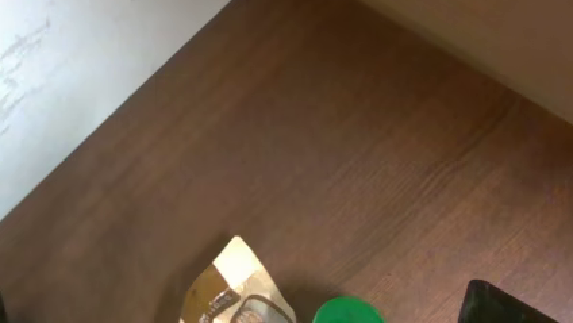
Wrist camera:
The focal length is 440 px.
Q1. The point at 537,96 closer than 20 cm to the lens?
A1. No.

Q2. camera to the point at 570,191 distance pls
Use cm. Number only.
A2. 47.5

Q3. Which has the larger distance to the camera, the point at 547,312 or the point at 162,208?
A3. point at 162,208

Q4. which one is more distant the point at 449,14 or the point at 206,87
A4. point at 206,87

Q5. How far away from the viewer does the point at 227,295 sit? Use cm. Number only.
A5. 48.5

Q6. Calculate the distance from the point at 547,312 to the point at 206,87. Use cm. Number only.
A6. 47.5

